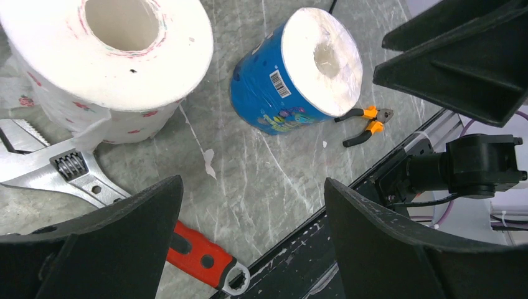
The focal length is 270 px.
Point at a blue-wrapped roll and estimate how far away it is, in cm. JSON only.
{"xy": [296, 71], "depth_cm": 23.8}
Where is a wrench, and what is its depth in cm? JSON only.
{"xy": [75, 170], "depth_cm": 21.5}
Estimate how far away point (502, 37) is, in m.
0.146
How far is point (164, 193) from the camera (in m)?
0.121
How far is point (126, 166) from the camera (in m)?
0.247
